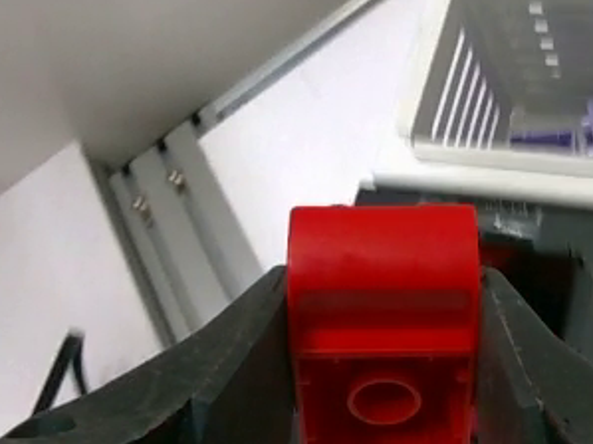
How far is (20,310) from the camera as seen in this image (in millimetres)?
511

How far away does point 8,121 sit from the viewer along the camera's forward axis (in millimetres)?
515

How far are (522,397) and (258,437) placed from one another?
41 mm

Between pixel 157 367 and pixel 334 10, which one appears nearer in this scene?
pixel 157 367

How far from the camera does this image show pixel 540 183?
0.827 ft

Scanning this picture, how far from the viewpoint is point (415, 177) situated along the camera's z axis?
0.275 m

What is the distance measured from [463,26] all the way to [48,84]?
29.4cm

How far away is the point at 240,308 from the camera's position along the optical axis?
123mm

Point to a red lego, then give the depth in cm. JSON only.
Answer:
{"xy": [383, 343], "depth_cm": 13.2}

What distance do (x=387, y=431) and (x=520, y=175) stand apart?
135 millimetres

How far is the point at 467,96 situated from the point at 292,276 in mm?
219

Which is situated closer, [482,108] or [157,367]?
[157,367]

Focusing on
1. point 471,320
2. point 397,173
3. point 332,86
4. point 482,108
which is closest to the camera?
point 471,320

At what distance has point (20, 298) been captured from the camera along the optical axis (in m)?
0.515

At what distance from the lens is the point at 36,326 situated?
501 millimetres

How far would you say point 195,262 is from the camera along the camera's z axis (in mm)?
496

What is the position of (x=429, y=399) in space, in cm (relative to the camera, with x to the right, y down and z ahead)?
(2.5, 3.3, 14.3)

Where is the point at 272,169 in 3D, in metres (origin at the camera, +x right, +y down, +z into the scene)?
(-0.013, -0.032, 0.474)
